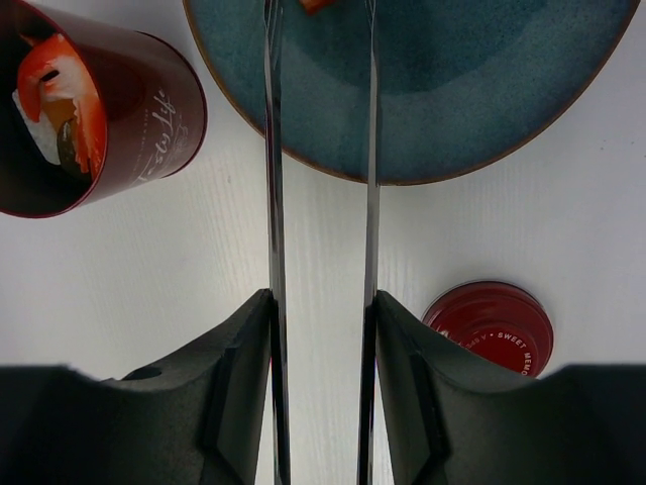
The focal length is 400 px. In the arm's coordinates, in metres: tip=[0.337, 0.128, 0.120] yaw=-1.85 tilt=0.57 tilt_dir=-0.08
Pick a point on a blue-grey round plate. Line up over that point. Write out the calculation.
Blue-grey round plate: pixel (478, 75)
Spot straight below the gripper: (345, 224)
Gap right in the picture ~ 0.070 m
Gap up in the picture ~ 0.086 m
Picture right, in the arm's axes = (cos(yaw), sin(yaw)) = (cos(-1.85), sin(-1.85)) = (-0.276, -0.961)
Picture up, in the arm's axes = (-sin(yaw), cos(yaw)) = (0.961, -0.276)
Move = gap right * picture right + gap up * picture up = 0.070 * (-0.276, -0.961) + 0.086 * (0.961, -0.276) = (0.063, -0.091) m
Target = tip + move = (0.337, 0.128) + (0.063, -0.091) = (0.400, 0.037) m
Distance to move = sqrt(0.063**2 + (-0.091)**2) = 0.111 m
Lined up before the move (within 0.02 m)? 0.111 >= 0.02, so no
